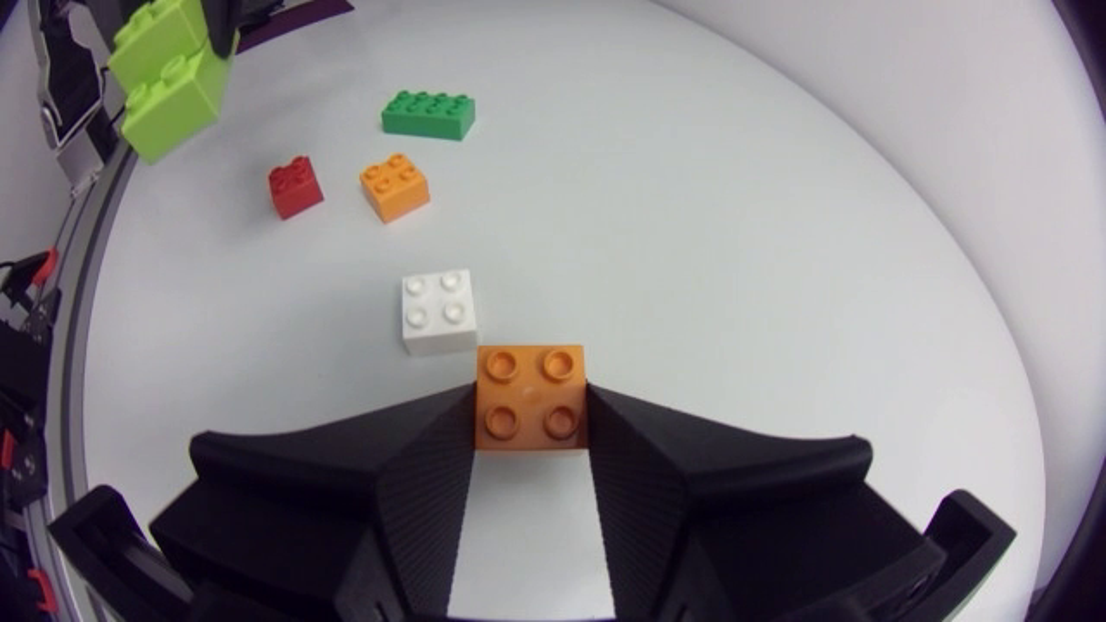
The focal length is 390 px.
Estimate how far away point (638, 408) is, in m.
0.08
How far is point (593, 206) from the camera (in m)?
0.23
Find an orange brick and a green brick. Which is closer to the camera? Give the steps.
Orange brick: pixel (531, 380), depth: about 11.5 cm
Green brick: pixel (420, 113), depth: about 25.1 cm
Comparison: 11.5 < 25.1
Closer: orange brick
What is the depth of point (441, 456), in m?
0.07
